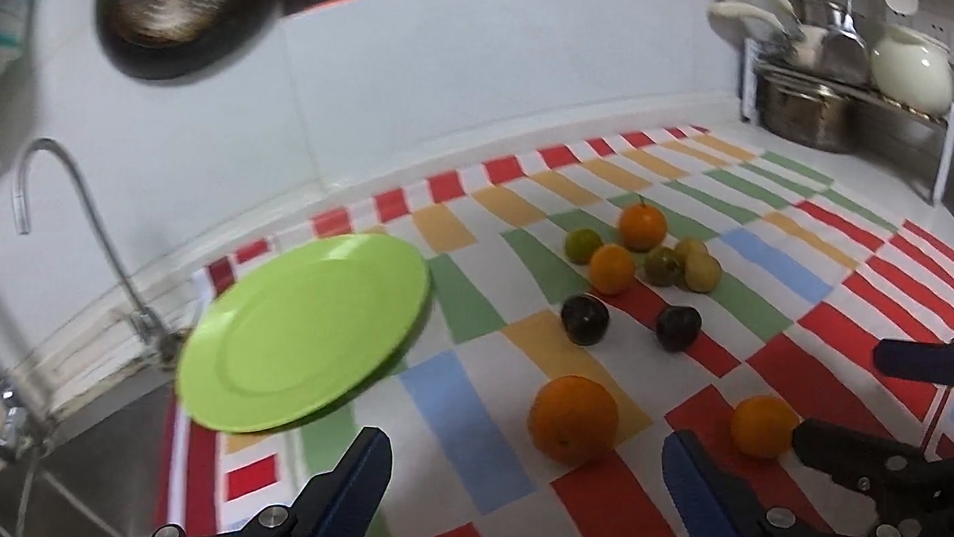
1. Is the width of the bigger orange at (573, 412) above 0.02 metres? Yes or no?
yes
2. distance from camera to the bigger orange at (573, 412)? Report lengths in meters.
~0.171 metres
